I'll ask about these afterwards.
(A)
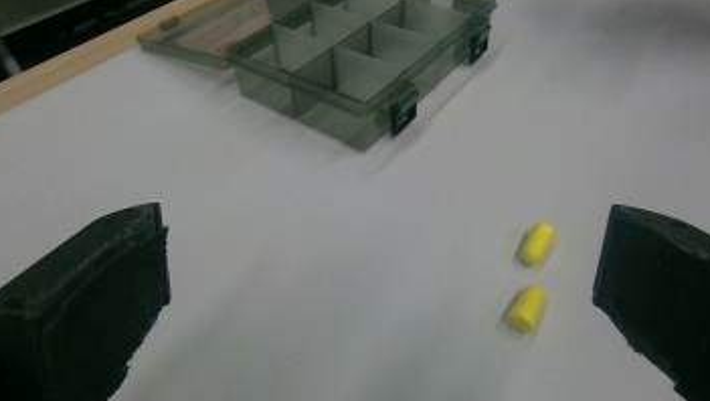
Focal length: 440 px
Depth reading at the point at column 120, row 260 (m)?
0.069 m
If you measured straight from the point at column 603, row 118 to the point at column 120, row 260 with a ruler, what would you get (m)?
0.347 m
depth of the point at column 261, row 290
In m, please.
0.239 m
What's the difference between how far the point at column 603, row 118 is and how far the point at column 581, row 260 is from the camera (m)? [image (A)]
0.080 m
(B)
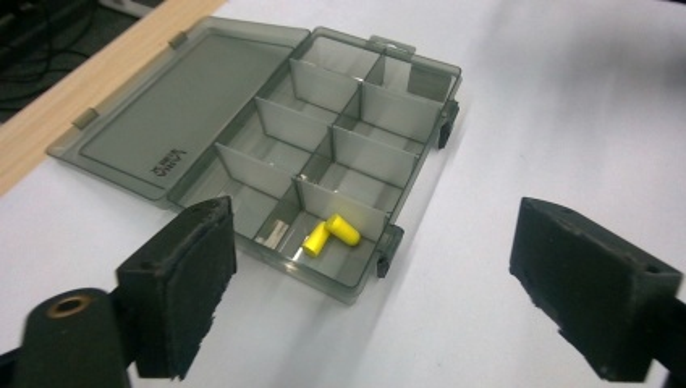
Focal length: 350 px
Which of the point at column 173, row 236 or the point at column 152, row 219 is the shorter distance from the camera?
the point at column 173, row 236
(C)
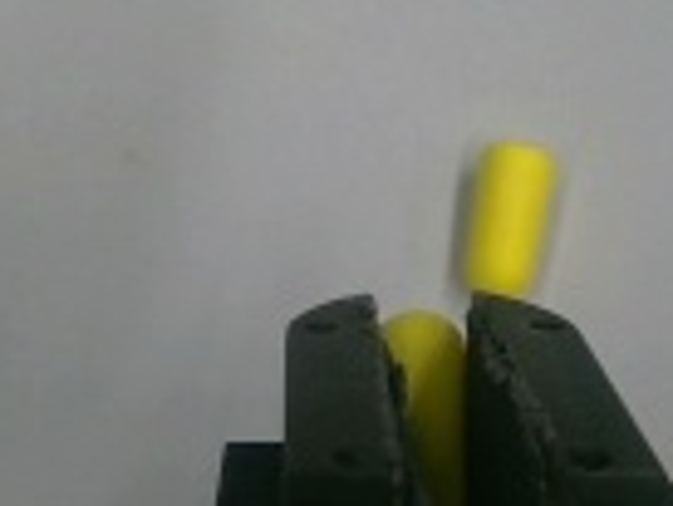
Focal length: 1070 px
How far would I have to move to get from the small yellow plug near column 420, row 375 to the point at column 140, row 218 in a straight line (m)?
0.097 m
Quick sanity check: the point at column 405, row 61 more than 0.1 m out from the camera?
yes
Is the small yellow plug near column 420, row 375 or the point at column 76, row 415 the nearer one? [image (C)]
the small yellow plug near column 420, row 375
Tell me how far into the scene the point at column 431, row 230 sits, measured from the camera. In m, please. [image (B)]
0.247 m
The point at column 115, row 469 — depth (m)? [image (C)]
0.170 m
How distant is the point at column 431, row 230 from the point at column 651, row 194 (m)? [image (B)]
0.172 m
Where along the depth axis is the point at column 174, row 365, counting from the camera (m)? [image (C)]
0.174 m
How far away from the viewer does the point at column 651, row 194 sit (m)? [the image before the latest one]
0.261 m
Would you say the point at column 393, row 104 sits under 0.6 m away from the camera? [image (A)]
yes
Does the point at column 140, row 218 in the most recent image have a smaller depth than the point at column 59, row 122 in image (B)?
yes
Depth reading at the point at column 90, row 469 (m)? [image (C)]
0.170 m
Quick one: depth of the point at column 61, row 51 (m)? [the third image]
0.190 m
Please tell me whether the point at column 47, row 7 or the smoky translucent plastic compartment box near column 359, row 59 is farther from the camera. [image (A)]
the point at column 47, row 7
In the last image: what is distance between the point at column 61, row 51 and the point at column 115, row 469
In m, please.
0.074 m
